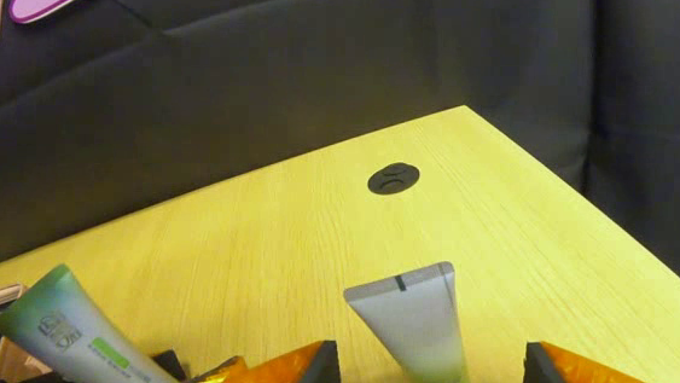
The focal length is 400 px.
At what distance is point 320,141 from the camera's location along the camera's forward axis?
1.677 ft

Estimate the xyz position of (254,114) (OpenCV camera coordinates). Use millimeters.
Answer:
(-109, -106, 461)

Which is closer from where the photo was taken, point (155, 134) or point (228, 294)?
point (228, 294)

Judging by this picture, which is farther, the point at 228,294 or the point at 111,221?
the point at 111,221

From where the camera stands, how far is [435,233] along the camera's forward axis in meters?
0.308

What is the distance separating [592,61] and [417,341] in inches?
23.78

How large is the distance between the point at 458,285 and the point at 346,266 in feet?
0.312

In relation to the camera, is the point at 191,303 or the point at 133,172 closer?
the point at 191,303

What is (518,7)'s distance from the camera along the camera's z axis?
1.405 feet

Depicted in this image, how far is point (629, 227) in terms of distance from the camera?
53.8 centimetres

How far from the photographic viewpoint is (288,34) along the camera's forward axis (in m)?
0.403

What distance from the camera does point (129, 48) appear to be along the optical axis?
1.189 feet

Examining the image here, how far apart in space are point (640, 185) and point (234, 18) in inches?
25.61

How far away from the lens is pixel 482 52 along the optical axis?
0.464 m

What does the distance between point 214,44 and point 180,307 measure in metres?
0.307

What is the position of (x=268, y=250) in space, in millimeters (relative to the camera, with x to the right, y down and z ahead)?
(-68, 62, 356)

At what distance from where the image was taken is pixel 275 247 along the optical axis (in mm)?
358
